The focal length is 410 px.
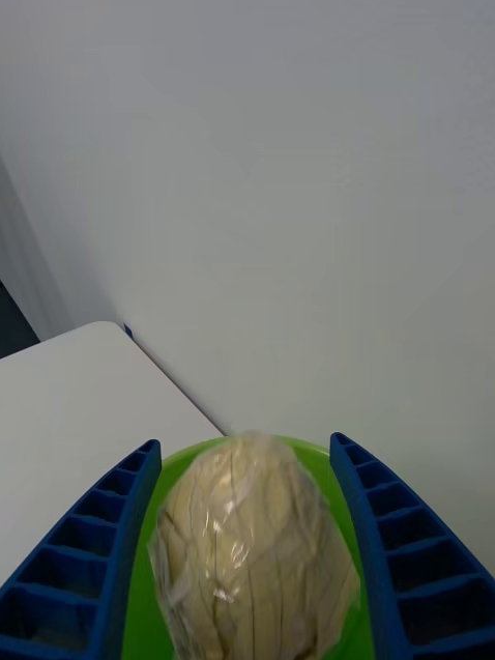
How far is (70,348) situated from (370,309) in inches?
19.92

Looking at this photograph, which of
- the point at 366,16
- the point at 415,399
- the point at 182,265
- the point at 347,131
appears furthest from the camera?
the point at 182,265

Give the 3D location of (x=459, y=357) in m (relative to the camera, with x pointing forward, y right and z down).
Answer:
(0.232, 0.121, 0.016)

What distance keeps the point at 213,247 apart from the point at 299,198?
5.01 inches

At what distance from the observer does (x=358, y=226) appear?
25.0cm

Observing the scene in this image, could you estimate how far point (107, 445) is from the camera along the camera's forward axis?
1.598 ft

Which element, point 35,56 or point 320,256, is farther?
point 35,56

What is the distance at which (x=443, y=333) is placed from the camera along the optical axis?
23.4cm

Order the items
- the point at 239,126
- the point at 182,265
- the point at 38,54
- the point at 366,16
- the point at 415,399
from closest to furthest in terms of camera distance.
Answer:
the point at 366,16
the point at 415,399
the point at 239,126
the point at 182,265
the point at 38,54

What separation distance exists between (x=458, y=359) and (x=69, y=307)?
951 millimetres

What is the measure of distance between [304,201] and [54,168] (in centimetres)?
55.5

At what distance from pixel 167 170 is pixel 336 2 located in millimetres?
226

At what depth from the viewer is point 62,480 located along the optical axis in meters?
0.449

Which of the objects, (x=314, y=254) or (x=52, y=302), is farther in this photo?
(x=52, y=302)

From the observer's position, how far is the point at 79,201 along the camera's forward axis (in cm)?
63.0

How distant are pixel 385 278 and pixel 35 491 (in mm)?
424

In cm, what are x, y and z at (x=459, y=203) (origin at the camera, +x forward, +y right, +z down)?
(19.8, 10.3, -6.2)

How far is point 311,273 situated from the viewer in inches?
11.74

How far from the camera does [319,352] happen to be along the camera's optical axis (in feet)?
1.072

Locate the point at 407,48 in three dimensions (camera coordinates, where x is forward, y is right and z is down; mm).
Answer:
(188, 74, -131)

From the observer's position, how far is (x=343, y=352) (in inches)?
12.02

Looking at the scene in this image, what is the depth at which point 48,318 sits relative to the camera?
1395 mm

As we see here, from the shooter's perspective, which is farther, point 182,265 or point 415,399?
point 182,265
